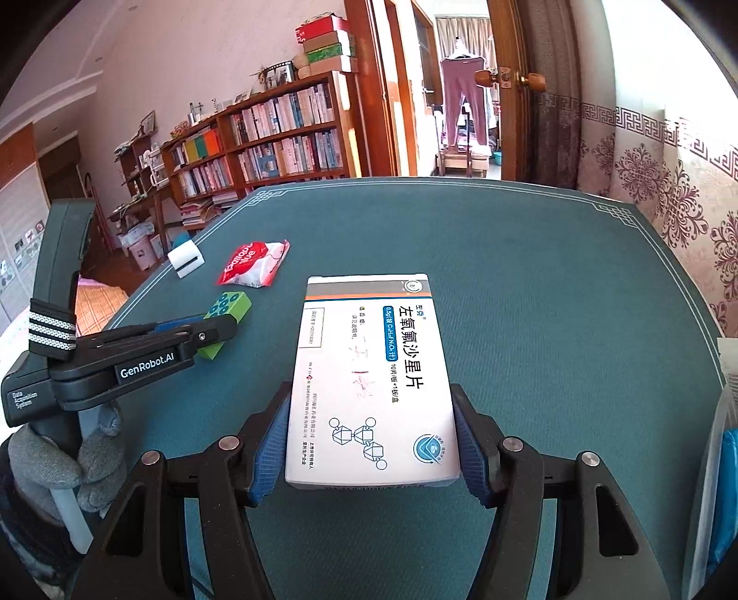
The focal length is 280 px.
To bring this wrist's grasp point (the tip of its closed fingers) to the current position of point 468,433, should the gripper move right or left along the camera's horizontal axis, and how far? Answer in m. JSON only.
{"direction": "right", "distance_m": 0.032}

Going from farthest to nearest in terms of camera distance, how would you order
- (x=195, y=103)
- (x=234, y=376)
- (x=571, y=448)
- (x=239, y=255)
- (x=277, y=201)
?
(x=195, y=103)
(x=277, y=201)
(x=239, y=255)
(x=234, y=376)
(x=571, y=448)

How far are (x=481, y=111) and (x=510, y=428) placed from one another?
2700 mm

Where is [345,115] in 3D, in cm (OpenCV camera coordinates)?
(-11.4, -92.1, 109.5)

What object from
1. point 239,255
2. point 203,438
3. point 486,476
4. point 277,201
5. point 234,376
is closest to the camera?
point 486,476

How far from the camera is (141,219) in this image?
2267 mm

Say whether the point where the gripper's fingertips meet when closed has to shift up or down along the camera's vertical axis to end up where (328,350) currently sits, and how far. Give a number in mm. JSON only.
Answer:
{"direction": "up", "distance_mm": 21}

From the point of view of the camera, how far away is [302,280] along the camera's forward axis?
0.273 meters

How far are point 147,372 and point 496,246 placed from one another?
304mm

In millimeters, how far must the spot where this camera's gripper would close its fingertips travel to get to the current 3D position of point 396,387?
24

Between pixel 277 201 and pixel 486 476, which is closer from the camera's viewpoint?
pixel 486 476

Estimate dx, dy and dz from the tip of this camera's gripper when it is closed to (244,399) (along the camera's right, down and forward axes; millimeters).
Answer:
(-89, 24, 50)

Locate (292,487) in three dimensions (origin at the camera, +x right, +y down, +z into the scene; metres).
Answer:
(-0.043, 0.096, 0.131)

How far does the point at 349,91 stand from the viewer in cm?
107.2

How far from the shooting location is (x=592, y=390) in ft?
0.453

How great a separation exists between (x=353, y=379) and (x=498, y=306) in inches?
5.84

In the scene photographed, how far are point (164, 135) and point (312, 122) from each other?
64.71 inches

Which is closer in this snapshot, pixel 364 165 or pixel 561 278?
pixel 561 278

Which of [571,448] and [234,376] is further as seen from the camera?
[234,376]

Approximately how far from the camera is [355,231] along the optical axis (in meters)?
0.331

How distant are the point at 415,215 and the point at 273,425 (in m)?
0.311

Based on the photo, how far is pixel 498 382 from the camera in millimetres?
161

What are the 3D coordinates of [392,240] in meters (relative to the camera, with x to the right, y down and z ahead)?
(0.025, -0.079, 0.302)

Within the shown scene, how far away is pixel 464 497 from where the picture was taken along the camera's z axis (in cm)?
11.5

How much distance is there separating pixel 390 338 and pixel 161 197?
8.377ft

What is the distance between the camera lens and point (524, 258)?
248mm

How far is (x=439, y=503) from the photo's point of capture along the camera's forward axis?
116 mm
